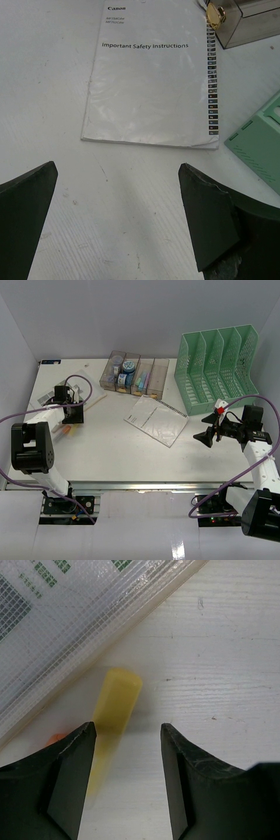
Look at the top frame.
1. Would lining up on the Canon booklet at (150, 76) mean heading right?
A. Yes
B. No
A
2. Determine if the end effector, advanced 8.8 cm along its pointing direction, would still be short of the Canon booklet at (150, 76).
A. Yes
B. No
A
